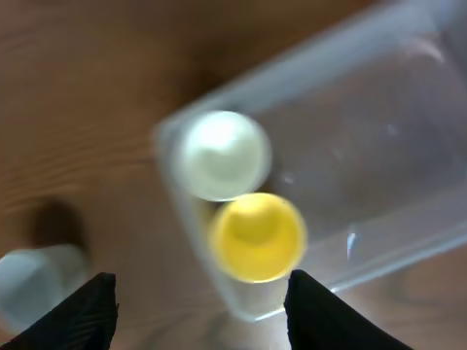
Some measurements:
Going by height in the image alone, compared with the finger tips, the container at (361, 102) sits higher.
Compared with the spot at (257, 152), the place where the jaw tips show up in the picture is lower.
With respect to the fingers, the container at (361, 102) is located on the right.
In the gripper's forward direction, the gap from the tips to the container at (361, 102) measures 274 mm.
